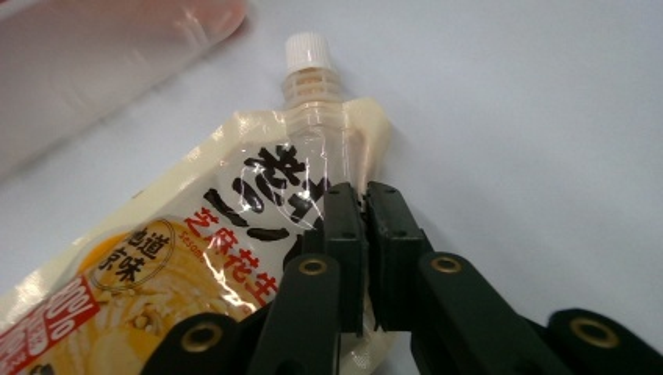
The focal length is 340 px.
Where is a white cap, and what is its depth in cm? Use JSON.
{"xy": [307, 49], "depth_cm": 11.9}
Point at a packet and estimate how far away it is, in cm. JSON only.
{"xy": [180, 258], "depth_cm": 9.6}
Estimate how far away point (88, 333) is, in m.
0.086
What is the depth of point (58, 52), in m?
0.105
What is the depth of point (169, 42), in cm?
12.8
